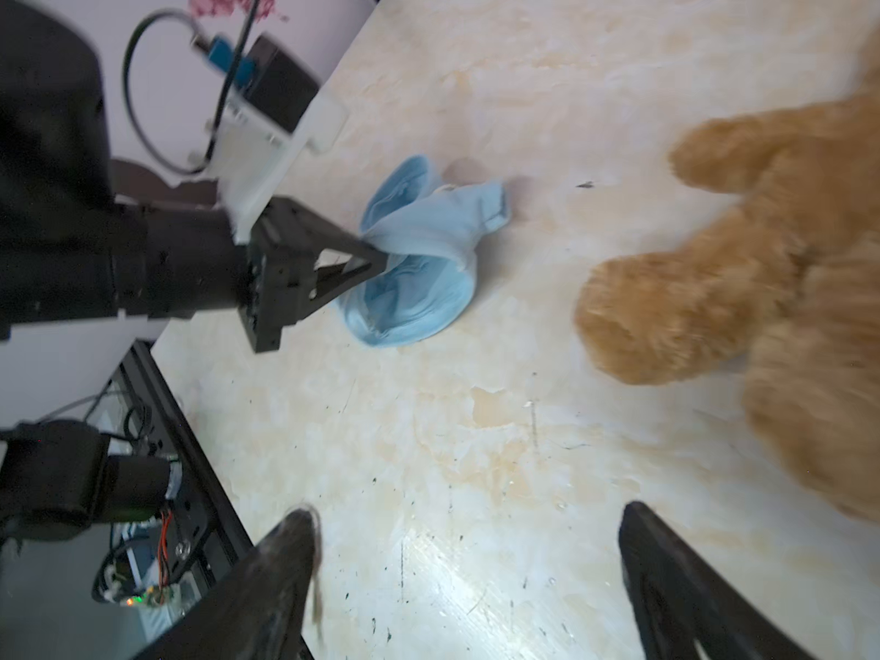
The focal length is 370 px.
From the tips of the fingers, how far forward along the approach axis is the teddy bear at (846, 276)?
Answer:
6.4 cm.
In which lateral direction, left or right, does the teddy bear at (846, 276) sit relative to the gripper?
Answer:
Right.
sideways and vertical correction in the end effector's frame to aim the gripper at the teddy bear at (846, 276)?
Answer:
Right 14.2 cm / up 3.8 cm.
